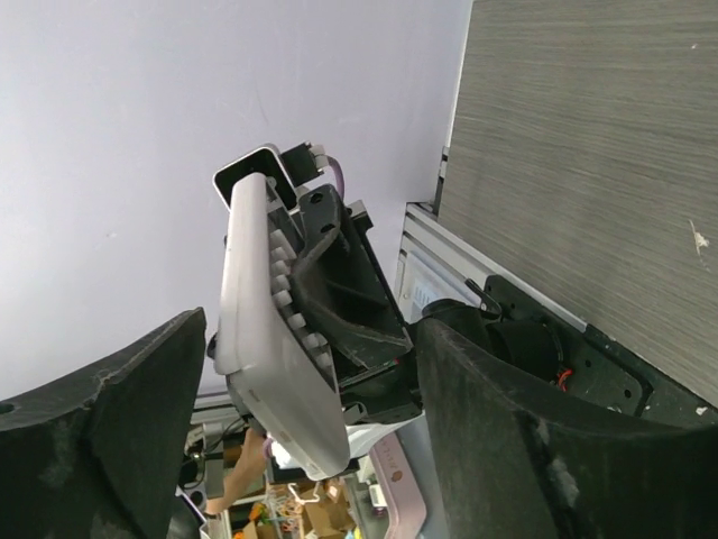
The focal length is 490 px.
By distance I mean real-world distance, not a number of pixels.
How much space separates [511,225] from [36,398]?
0.49m

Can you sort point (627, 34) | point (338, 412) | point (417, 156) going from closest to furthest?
point (338, 412)
point (627, 34)
point (417, 156)

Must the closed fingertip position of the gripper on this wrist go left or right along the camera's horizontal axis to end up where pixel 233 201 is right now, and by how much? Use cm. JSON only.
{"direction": "left", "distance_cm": 3.6}

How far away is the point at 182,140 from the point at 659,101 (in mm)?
472

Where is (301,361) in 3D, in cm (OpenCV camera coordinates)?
(-1.6, 2.5, 13.3)

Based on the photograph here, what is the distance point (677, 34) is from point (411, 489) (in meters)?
0.64

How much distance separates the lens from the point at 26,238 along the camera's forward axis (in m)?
0.55

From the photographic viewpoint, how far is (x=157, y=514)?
10.2 cm

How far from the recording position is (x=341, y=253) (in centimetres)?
23.4

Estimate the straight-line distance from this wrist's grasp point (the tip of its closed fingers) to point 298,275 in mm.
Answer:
18

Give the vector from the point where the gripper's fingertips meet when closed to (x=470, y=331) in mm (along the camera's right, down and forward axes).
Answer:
(104, 33, 250)

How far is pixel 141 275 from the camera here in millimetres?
617

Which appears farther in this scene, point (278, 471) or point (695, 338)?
point (278, 471)

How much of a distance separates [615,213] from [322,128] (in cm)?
36.1

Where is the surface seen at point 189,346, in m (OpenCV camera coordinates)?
(-0.045, 0.020, 0.126)

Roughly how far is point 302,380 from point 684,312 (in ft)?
1.09

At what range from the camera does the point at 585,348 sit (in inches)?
16.77

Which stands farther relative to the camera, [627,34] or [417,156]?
[417,156]

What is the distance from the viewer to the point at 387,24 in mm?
593

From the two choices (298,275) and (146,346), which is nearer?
(146,346)

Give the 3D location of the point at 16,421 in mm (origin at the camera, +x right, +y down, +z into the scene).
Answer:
(-46, 20, 61)

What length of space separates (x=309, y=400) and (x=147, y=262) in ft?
1.82

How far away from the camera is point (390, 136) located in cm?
66.0

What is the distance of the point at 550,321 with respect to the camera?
461 mm

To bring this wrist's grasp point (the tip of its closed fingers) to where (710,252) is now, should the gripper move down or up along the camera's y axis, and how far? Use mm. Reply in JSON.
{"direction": "up", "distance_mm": 29}

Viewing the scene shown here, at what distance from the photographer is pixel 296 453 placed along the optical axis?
12.8 cm

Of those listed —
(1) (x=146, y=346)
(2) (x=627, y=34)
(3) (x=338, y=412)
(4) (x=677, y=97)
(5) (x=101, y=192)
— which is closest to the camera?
(1) (x=146, y=346)
